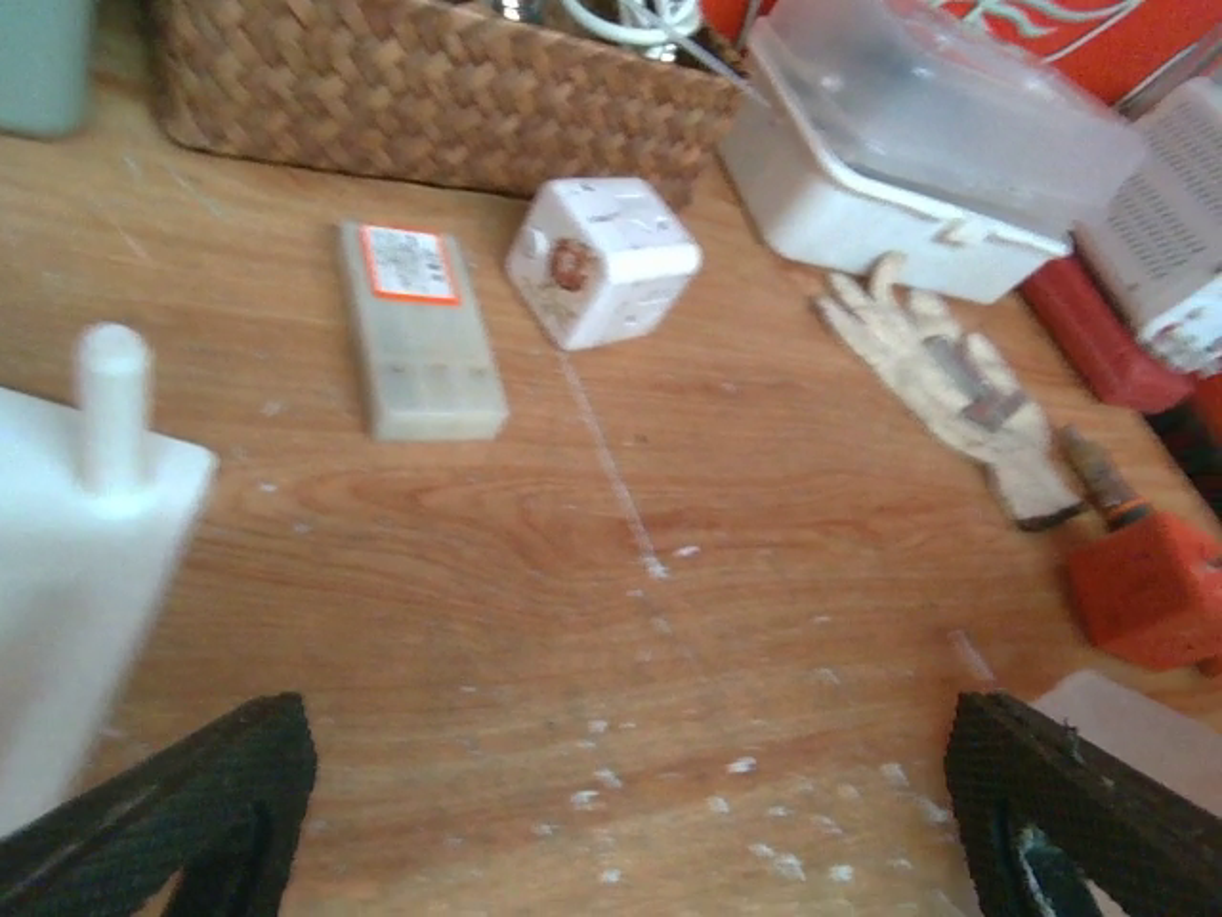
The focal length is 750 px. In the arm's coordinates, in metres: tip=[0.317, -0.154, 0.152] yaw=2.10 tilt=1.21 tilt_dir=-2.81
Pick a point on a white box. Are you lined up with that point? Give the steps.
White box: pixel (821, 214)
Going straight down, the gripper lands at: (384, 912)
Gap right in the picture ~ 0.172 m
Gap up in the picture ~ 0.377 m
Picture right, in the arm's axes = (cos(yaw), sin(yaw)) = (cos(2.10), sin(2.10)) = (-0.505, 0.863)
Picture up, in the arm's axes = (-sin(yaw), cos(yaw)) = (-0.863, -0.505)
Move = gap right * picture right + gap up * picture up = 0.172 * (-0.505, 0.863) + 0.377 * (-0.863, -0.505) = (-0.412, -0.042) m
Goal = tip + move = (0.317, -0.154) + (-0.412, -0.042) = (-0.095, -0.196) m
Distance to move = sqrt((-0.412)**2 + (-0.042)**2) = 0.414 m
Lined up (within 0.02 m)? 0.414 >= 0.02, so no
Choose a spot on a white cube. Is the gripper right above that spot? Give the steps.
White cube: pixel (600, 262)
Going straight down, the gripper lands at: (384, 912)
Gap right in the picture ~ 0.025 m
Gap up in the picture ~ 0.222 m
Picture right, in the arm's axes = (cos(yaw), sin(yaw)) = (cos(2.10), sin(2.10)) = (-0.505, 0.863)
Picture up, in the arm's axes = (-sin(yaw), cos(yaw)) = (-0.863, -0.505)
Move = gap right * picture right + gap up * picture up = 0.025 * (-0.505, 0.863) + 0.222 * (-0.863, -0.505) = (-0.204, -0.091) m
Goal = tip + move = (0.317, -0.154) + (-0.204, -0.091) = (0.113, -0.245) m
Distance to move = sqrt((-0.204)**2 + (-0.091)**2) = 0.223 m
Lined up (within 0.02 m)? 0.223 >= 0.02, so no
